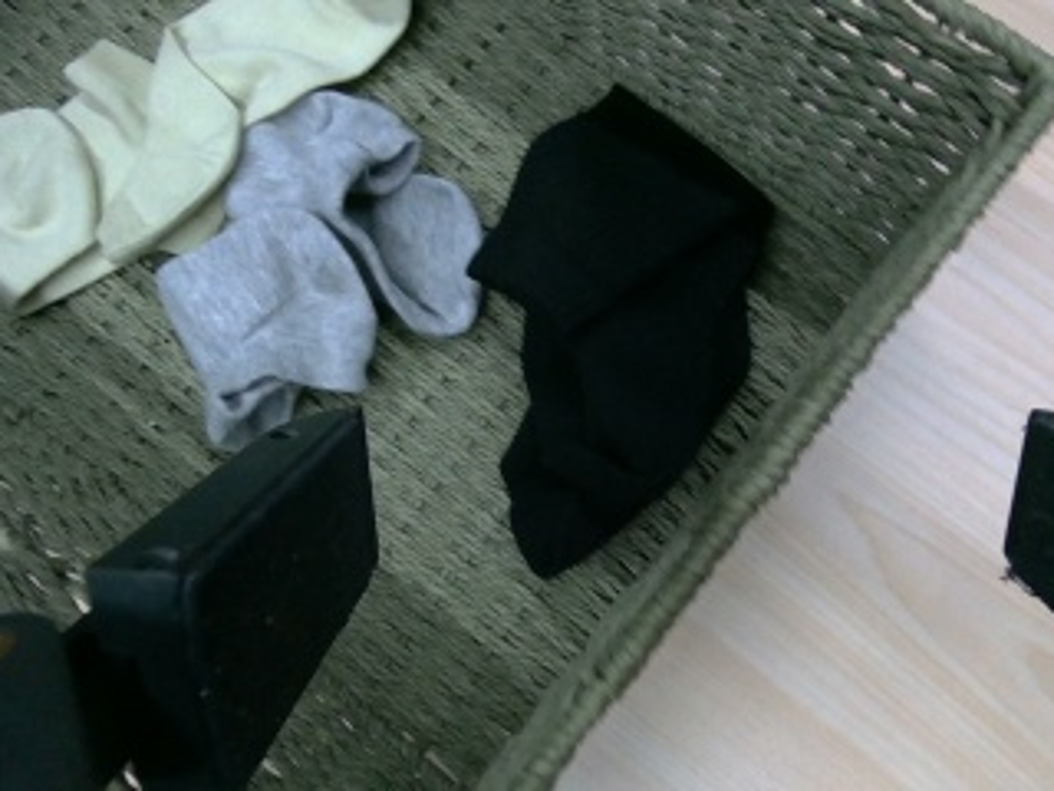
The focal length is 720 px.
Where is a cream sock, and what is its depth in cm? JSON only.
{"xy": [143, 136], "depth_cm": 28.2}
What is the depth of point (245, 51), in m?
0.288
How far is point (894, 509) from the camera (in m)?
0.267
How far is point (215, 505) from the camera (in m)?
0.067
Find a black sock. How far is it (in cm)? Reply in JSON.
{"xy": [634, 314], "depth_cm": 24.1}
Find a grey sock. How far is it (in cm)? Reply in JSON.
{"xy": [317, 268], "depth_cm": 25.6}
